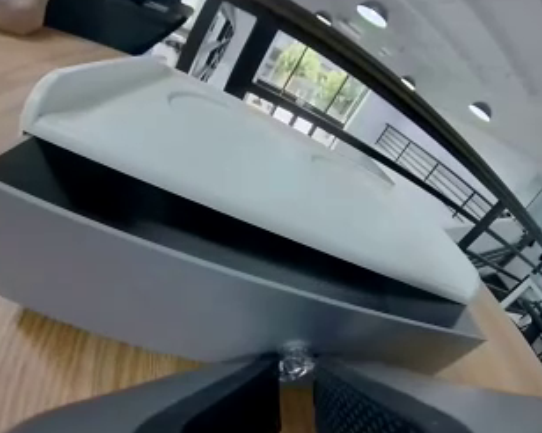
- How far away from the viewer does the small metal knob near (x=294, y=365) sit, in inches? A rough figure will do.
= 4
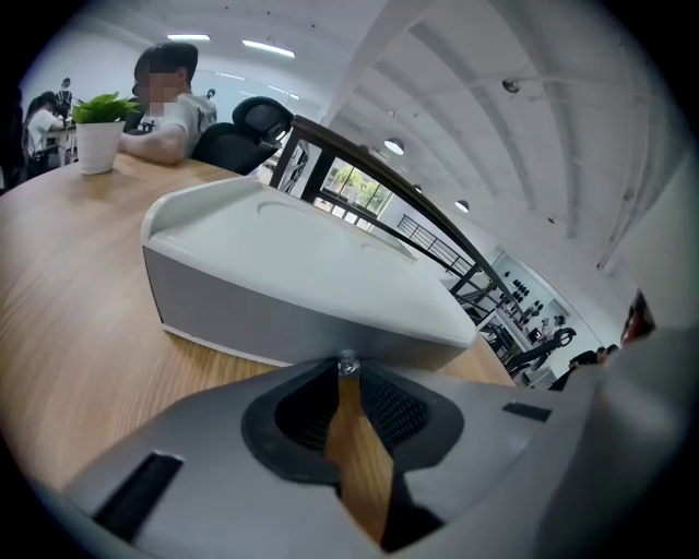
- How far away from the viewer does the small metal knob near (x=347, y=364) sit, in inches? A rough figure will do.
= 4
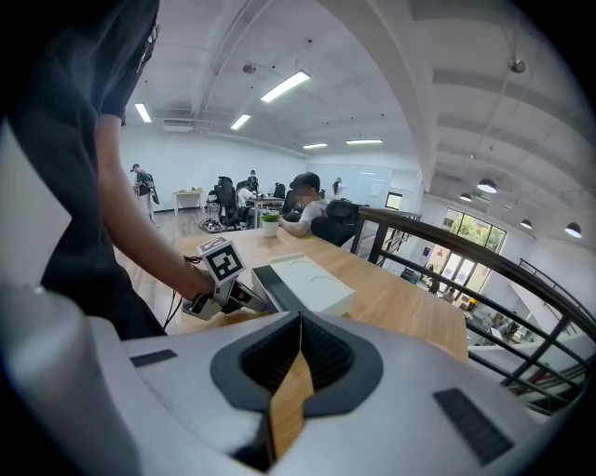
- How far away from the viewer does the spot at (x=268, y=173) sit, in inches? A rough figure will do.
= 215
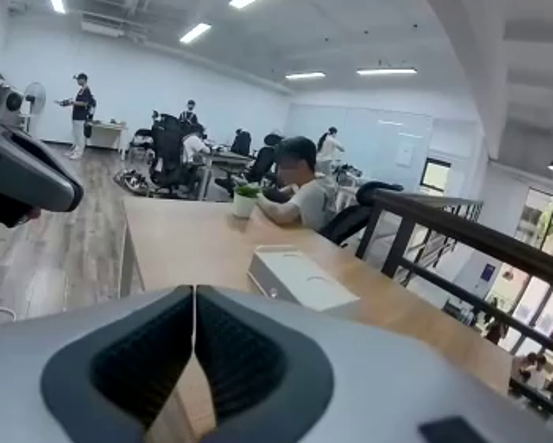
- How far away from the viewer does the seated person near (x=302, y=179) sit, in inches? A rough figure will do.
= 53
